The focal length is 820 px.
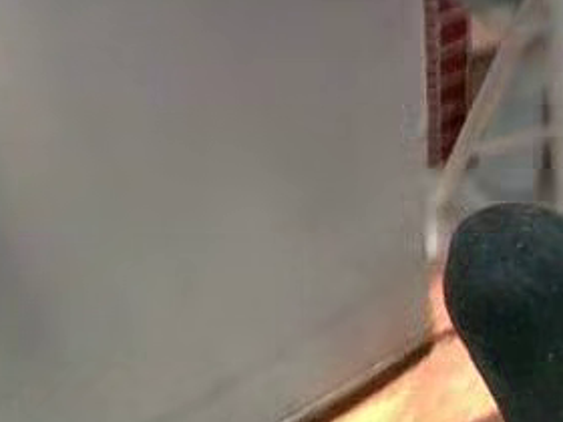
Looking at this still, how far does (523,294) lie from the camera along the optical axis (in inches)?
3.59

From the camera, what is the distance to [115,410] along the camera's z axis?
24.69 inches

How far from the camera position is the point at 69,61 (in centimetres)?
44.9

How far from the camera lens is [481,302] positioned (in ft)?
0.33

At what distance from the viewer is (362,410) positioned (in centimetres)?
78.3

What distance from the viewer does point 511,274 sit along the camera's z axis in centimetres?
9.3

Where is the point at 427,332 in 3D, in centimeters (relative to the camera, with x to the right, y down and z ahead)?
(13.2, 11.4, 79.4)

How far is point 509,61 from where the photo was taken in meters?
0.73

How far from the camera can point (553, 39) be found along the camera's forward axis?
0.69 m

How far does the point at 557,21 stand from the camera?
0.69 m

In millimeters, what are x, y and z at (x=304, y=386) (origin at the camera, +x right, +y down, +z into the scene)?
(18, 158, 745)
